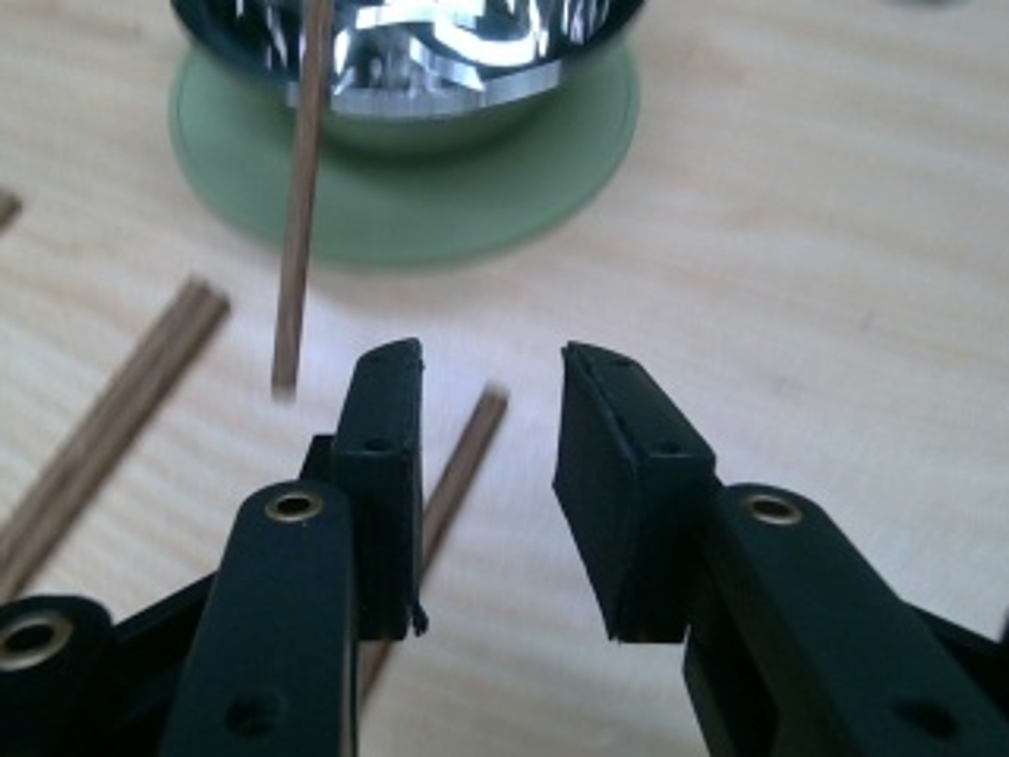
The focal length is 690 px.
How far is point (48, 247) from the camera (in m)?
0.212
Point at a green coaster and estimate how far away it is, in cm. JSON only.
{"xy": [411, 209], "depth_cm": 20.8}
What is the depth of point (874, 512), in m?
0.164
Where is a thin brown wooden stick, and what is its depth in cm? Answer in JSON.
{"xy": [33, 531], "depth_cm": 16.5}
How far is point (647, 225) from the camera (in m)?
0.207
